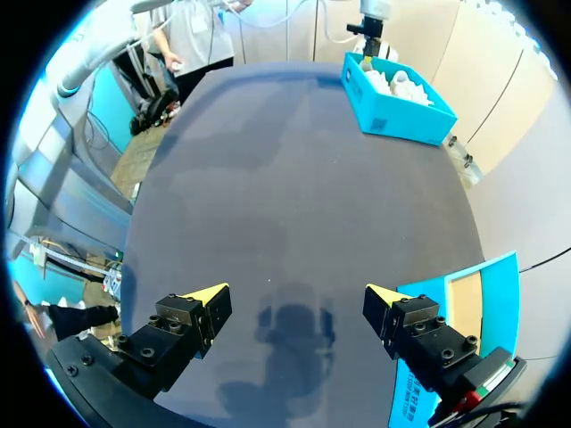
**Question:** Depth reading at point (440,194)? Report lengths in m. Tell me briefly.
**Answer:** Somewhere near 0.400 m.

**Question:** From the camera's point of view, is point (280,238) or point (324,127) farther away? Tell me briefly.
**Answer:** Point (324,127) is the farther one.

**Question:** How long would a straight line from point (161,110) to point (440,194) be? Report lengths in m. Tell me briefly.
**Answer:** Roughly 2.777 m in a straight line.

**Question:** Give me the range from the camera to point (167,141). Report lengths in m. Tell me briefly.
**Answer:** Roughly 0.466 m.

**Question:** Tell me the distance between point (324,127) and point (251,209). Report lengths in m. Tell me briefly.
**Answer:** Estimated: 0.302 m.

